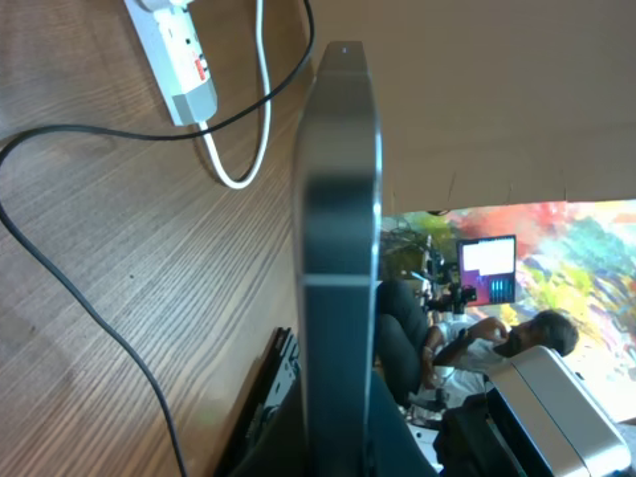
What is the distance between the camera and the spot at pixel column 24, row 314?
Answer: 281 millimetres.
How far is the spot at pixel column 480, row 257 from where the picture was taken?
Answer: 2328 millimetres.
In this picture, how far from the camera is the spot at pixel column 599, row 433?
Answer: 121 millimetres.
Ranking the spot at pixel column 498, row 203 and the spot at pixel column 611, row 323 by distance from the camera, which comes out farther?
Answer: The spot at pixel column 611, row 323.
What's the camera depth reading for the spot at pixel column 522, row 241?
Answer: 2381 millimetres.
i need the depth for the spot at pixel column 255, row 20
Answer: 577 millimetres.
